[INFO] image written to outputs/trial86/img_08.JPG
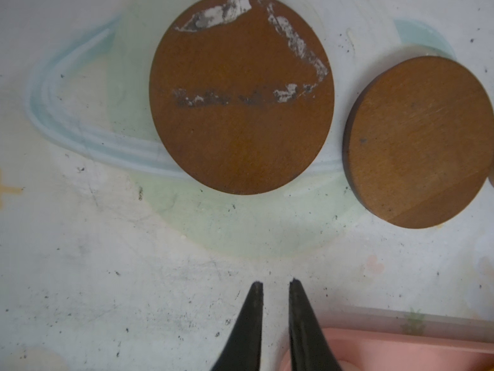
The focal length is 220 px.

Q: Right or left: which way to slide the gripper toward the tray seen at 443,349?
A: right
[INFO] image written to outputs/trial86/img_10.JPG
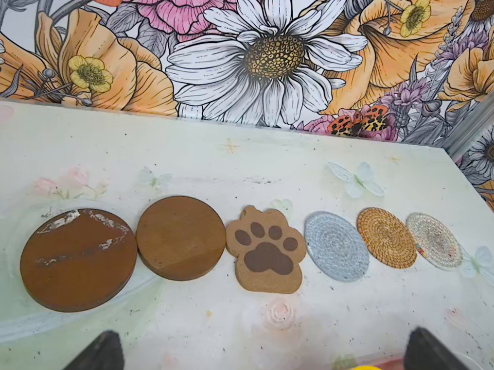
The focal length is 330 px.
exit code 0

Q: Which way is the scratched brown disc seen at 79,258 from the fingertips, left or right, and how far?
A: left: 7.6 inches
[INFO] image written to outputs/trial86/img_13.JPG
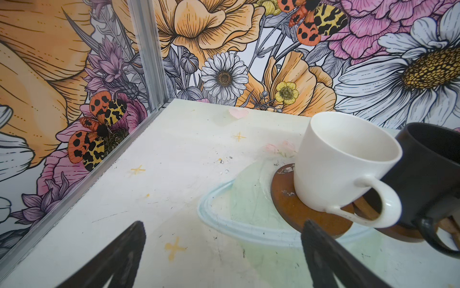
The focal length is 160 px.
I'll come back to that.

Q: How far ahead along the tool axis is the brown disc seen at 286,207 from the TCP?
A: 3.7 inches
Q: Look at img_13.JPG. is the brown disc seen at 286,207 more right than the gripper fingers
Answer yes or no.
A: yes
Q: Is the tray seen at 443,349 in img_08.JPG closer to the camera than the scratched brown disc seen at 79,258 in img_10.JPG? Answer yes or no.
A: yes
